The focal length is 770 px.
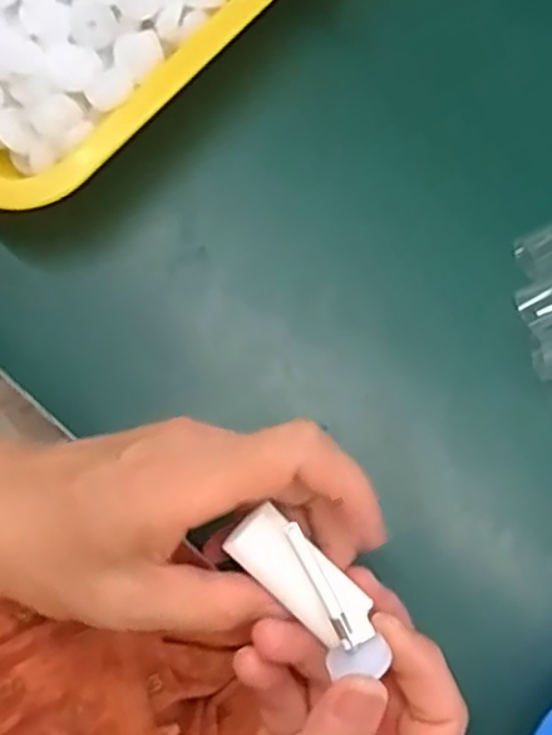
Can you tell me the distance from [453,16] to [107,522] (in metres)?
0.303

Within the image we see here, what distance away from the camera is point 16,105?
0.371 metres

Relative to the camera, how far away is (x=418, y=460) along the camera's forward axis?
32.5cm

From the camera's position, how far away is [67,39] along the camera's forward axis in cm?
35.4

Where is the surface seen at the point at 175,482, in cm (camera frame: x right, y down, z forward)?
(-2.9, 3.5, 23.6)

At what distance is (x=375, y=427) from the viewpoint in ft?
1.080

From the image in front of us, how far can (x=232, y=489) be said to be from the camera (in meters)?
0.236

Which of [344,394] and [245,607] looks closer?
[245,607]

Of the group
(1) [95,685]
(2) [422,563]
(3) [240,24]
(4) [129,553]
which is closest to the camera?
(4) [129,553]

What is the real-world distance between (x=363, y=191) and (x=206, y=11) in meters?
0.106

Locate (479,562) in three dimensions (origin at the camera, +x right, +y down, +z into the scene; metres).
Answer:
(0.087, 0.083, 0.314)

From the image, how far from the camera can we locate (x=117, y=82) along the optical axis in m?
0.363

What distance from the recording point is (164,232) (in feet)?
1.207

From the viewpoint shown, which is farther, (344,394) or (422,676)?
(344,394)

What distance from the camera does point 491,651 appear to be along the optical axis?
0.307 metres

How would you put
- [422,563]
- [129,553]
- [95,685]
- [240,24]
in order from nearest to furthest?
[129,553] < [422,563] < [240,24] < [95,685]

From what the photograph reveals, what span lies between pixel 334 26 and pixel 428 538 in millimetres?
248

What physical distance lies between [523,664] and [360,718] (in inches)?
4.08

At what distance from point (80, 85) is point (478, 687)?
0.312 meters

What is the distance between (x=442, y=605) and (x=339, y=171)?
0.201m

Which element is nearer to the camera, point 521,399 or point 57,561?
point 57,561

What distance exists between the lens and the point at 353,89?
374mm

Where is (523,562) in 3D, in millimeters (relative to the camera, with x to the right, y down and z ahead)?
(105, 83, 312)
